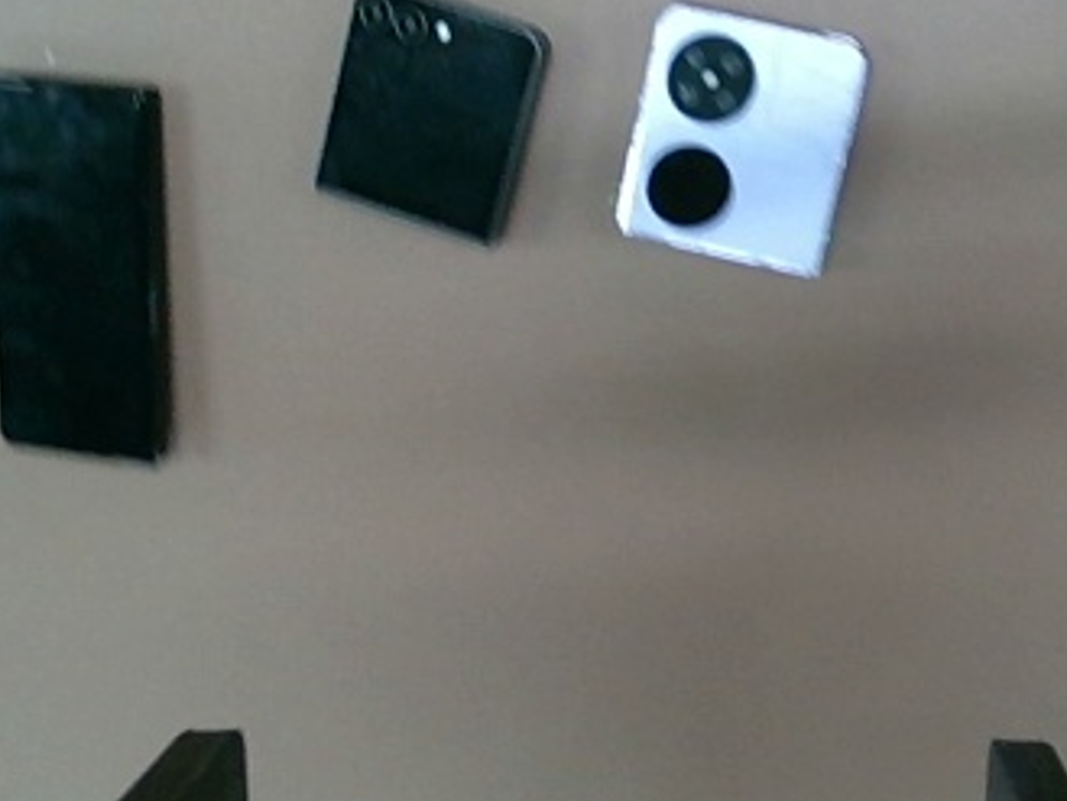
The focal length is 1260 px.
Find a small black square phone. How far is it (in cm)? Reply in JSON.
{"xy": [432, 111], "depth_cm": 45.7}
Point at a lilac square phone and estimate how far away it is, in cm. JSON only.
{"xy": [741, 134], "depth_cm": 44.6}
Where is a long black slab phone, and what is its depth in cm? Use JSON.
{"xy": [79, 264], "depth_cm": 49.9}
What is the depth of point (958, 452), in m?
0.484
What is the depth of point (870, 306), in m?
0.473
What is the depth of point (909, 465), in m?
0.488
